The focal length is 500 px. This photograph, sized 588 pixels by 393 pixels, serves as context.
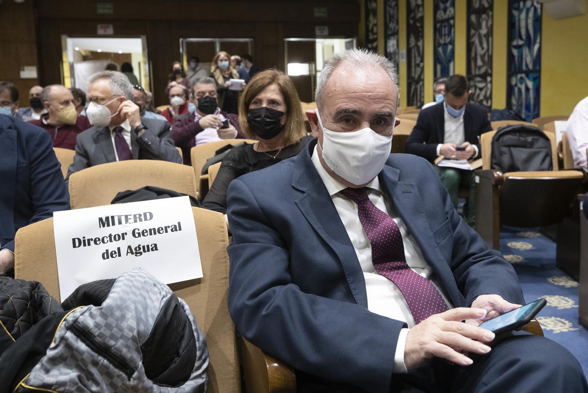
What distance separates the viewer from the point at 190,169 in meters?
2.48

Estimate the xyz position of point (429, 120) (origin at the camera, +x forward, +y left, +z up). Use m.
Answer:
(4.58, -1.24, 0.69)

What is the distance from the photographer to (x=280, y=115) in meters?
2.68

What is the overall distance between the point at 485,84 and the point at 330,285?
8.38 meters

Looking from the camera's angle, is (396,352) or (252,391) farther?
(252,391)

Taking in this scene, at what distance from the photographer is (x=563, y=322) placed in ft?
9.35

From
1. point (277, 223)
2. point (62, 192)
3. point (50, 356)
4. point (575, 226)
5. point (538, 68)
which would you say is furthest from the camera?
point (538, 68)

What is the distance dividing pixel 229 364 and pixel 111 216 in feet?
1.94

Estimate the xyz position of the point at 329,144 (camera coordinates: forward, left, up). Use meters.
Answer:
(1.48, -0.11, 0.15)

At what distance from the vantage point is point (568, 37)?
691 centimetres

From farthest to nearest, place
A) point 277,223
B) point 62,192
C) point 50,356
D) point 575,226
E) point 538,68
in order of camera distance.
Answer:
point 538,68 > point 575,226 > point 62,192 > point 277,223 > point 50,356

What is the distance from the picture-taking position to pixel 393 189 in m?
1.53

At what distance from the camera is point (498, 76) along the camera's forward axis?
332 inches

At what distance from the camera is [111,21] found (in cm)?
1198

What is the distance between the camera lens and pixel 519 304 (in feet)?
4.54

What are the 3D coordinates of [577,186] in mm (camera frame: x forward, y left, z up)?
(3342, -1890, 69)

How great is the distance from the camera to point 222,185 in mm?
2488

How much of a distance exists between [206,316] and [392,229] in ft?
2.10

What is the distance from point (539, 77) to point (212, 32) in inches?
311

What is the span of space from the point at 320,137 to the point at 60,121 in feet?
11.6

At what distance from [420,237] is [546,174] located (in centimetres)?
236

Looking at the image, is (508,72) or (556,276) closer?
(556,276)

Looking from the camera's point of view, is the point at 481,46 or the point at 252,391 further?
the point at 481,46
